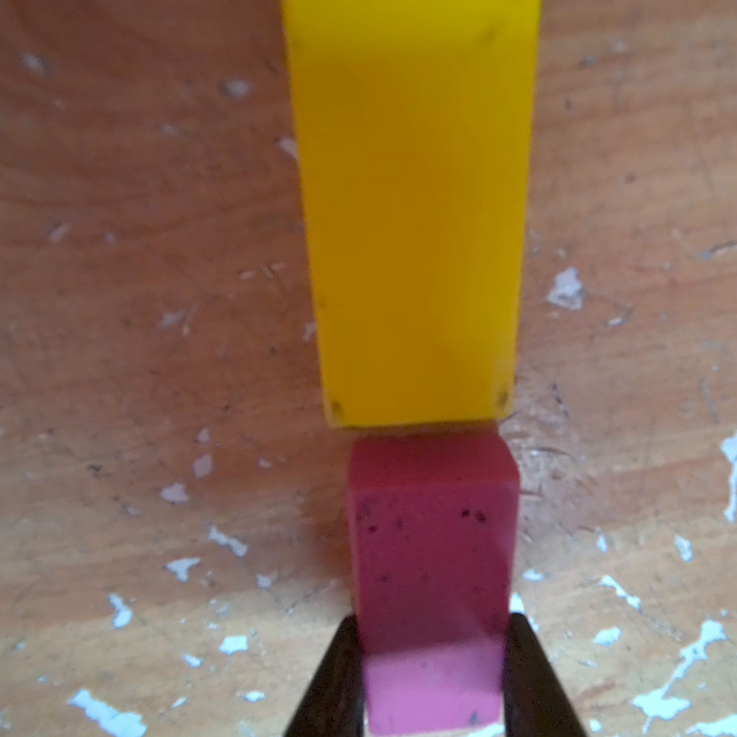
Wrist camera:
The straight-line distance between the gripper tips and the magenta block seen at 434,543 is 3 centimeters.
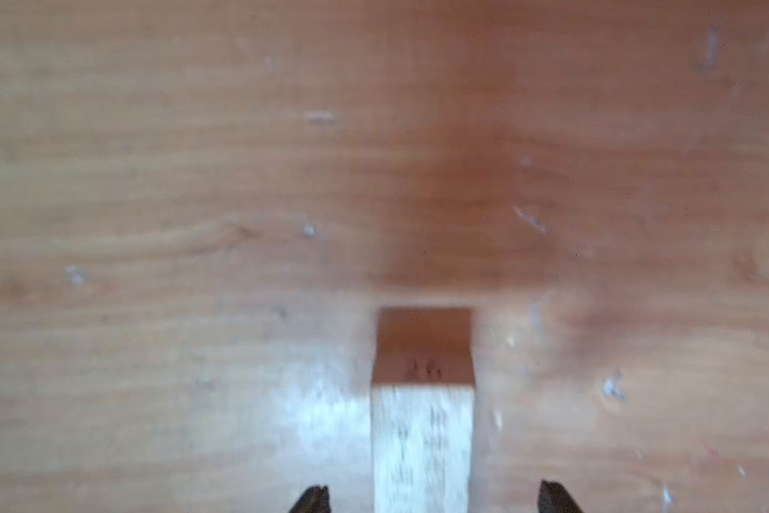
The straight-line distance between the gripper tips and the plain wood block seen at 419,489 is 1 centimeter.
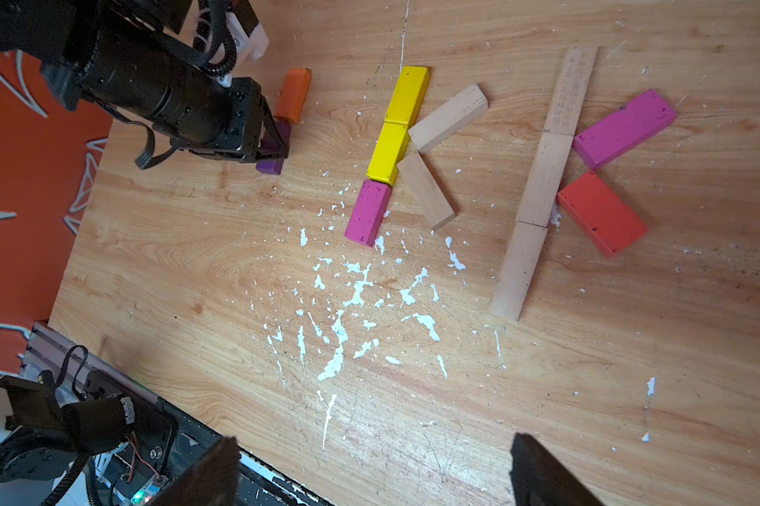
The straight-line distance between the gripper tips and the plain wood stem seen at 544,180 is 25 centimeters.
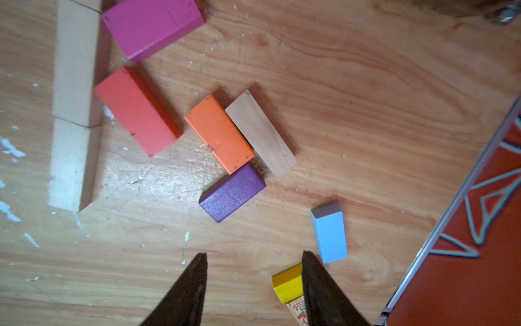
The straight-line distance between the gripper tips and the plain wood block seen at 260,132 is 10 centimeters.
